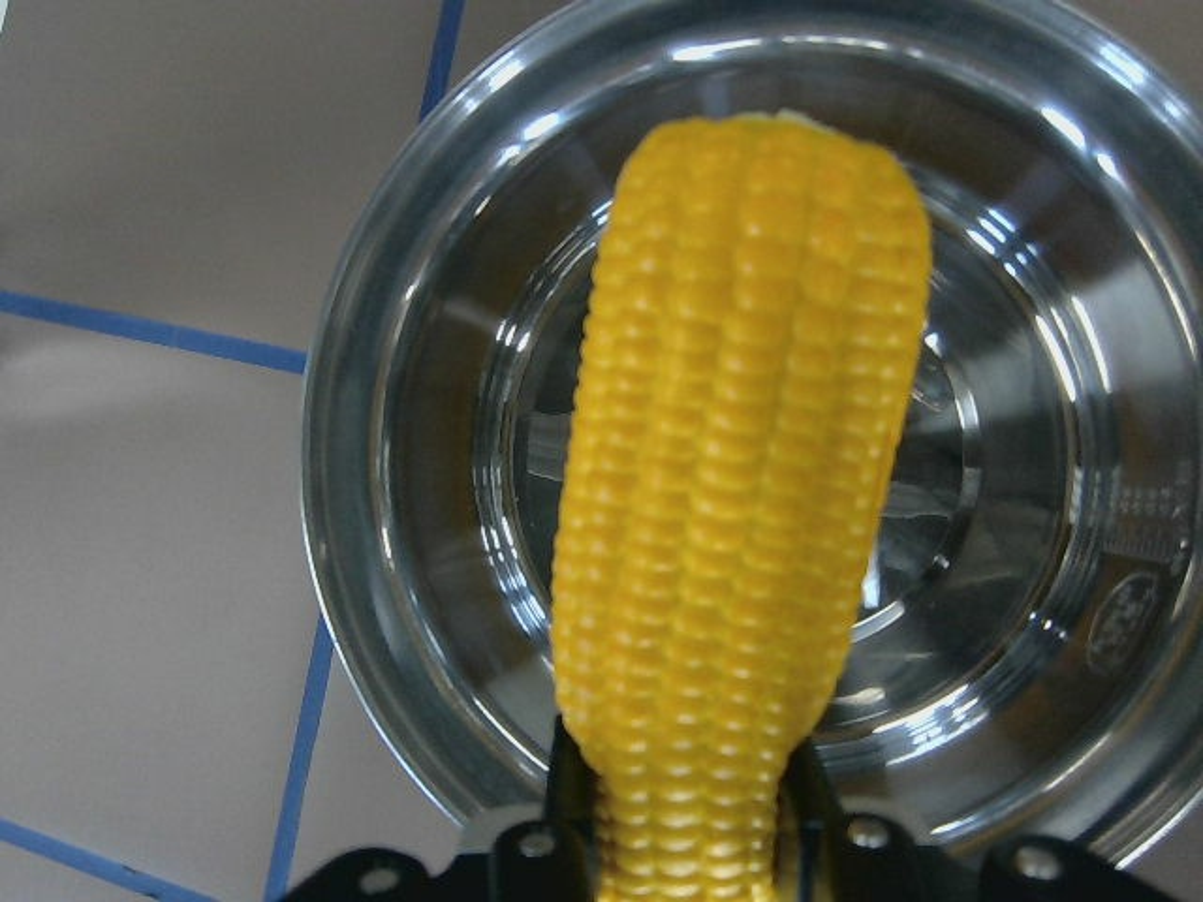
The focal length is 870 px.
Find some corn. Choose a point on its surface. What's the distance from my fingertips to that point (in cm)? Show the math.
Where the fingertips would meet: at (673, 766), depth ≈ 16.0 cm
Corn: at (754, 327), depth ≈ 11.5 cm
Forward = object depth - fingertip depth = 11.5 - 16.0 = -4.5 cm
Right of the fingertips ≈ 0.7 cm
Down from the fingertips ≈ -7.5 cm
Distance = √(forward² + right² + down²) = √((-4.5)² + 0.7² + (-7.5)²) = 8.8 cm
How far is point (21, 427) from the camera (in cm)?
41.6
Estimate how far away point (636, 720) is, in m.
0.13
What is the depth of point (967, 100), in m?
0.22
